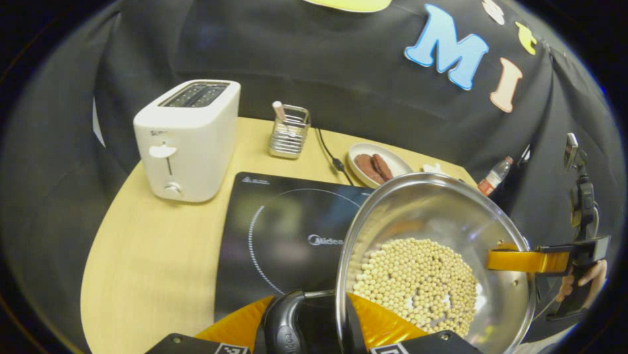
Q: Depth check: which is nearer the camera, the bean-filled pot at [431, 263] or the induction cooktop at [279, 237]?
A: The bean-filled pot is in front.
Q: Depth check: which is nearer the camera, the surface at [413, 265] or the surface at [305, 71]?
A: The surface at [413, 265] is in front.
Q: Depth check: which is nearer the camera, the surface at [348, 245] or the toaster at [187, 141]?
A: The surface at [348, 245] is in front.
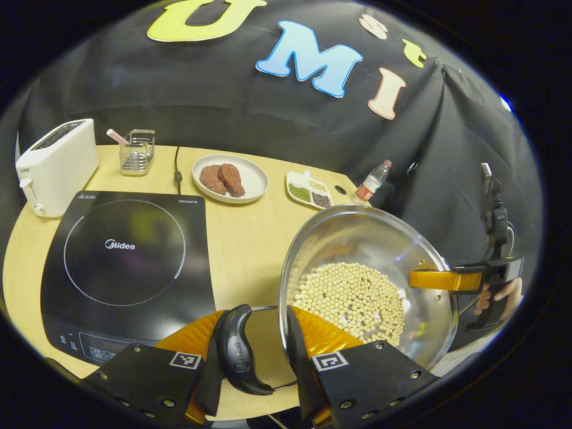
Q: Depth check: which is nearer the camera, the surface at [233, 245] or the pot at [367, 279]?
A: The pot at [367, 279] is in front.
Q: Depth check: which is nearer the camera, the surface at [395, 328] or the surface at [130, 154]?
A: The surface at [395, 328] is in front.
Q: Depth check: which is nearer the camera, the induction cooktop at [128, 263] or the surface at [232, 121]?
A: The induction cooktop at [128, 263] is in front.
